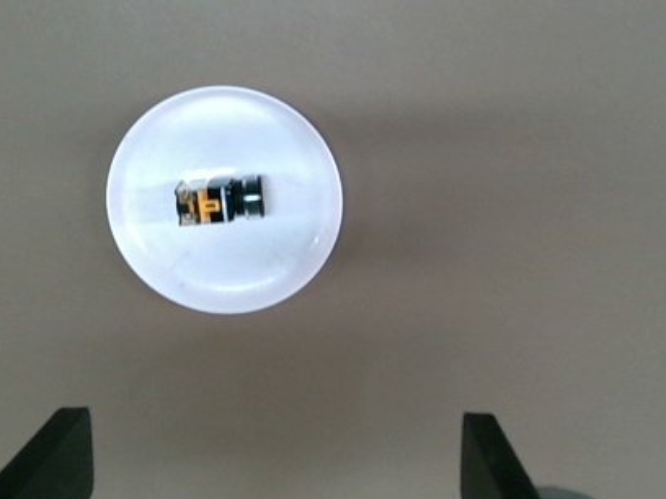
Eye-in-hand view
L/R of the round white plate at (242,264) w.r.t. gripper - left
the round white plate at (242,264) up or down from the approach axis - down
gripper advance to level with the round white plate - 355 millimeters
